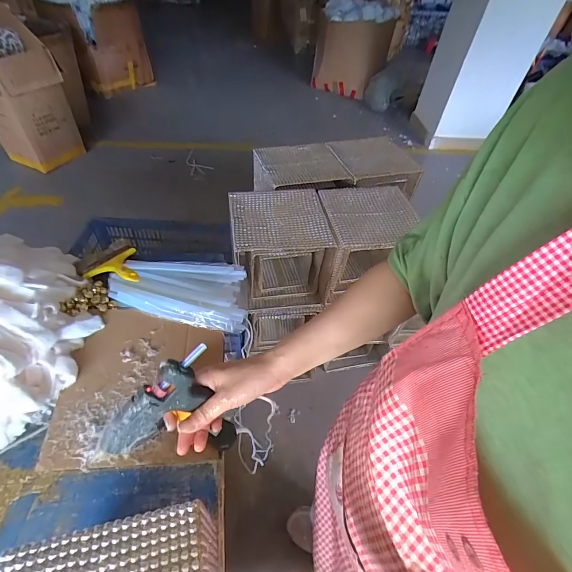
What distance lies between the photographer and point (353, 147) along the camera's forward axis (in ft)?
5.039

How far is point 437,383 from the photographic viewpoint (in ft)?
0.765

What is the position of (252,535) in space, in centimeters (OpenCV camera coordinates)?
(-11.4, 84.9, 114.9)

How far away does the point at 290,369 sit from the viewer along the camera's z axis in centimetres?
39.7

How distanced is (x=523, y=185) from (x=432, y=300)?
0.160 metres

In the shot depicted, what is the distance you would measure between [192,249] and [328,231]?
3.292ft

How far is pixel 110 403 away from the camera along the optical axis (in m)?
0.664

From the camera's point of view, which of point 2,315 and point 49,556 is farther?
point 2,315

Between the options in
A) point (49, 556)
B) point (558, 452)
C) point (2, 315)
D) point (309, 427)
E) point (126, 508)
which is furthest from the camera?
point (309, 427)

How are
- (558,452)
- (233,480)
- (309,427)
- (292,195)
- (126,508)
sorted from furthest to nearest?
(309,427), (233,480), (292,195), (126,508), (558,452)

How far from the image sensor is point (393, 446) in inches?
11.50

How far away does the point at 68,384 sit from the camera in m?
0.682

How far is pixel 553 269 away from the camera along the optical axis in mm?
185

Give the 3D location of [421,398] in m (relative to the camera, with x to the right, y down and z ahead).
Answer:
(0.101, 0.084, 0.250)

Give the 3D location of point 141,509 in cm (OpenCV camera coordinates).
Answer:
(-23.7, 36.8, 55.5)

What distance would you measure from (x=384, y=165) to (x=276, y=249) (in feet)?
3.322

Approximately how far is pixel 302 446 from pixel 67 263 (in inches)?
41.45

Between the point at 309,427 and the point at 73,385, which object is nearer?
the point at 73,385

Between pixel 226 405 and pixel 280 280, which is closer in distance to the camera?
pixel 226 405

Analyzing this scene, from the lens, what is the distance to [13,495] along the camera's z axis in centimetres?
57.1

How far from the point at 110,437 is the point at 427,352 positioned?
0.325 meters

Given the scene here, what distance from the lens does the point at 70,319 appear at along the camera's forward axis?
0.748 meters

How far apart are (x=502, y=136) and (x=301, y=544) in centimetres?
125.5
